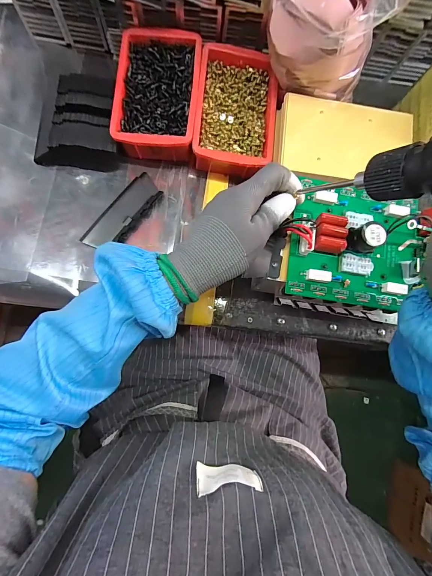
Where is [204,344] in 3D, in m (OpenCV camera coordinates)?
(-0.021, 0.100, 0.507)

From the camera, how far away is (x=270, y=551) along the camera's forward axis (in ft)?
0.602

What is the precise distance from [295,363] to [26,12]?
61.8 centimetres

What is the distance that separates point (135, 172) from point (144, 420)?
0.348 m

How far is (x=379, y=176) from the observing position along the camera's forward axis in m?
0.181

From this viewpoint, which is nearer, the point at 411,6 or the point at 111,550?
the point at 111,550

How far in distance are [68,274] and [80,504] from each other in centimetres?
24.3

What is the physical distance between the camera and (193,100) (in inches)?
13.37

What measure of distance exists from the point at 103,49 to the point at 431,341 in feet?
1.687

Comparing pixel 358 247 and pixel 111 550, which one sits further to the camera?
pixel 358 247

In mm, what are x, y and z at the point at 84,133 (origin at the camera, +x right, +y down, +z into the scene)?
(-159, -187, 349)

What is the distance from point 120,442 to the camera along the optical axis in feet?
1.030

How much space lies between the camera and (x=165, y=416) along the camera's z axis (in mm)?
401

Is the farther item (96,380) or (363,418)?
(363,418)

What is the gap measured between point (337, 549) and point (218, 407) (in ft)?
0.736

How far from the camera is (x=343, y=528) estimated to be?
0.203 metres

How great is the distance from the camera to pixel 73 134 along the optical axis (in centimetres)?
34.7

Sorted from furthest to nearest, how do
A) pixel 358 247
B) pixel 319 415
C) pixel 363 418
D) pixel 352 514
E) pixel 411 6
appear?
pixel 363 418 > pixel 319 415 > pixel 411 6 > pixel 358 247 > pixel 352 514

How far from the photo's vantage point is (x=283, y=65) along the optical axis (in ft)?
1.041

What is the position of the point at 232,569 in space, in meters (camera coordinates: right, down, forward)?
(0.010, 0.176, 0.180)

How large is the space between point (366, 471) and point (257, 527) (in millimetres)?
1162

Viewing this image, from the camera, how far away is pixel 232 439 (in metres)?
0.303

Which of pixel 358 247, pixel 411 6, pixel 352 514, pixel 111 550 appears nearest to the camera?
pixel 111 550
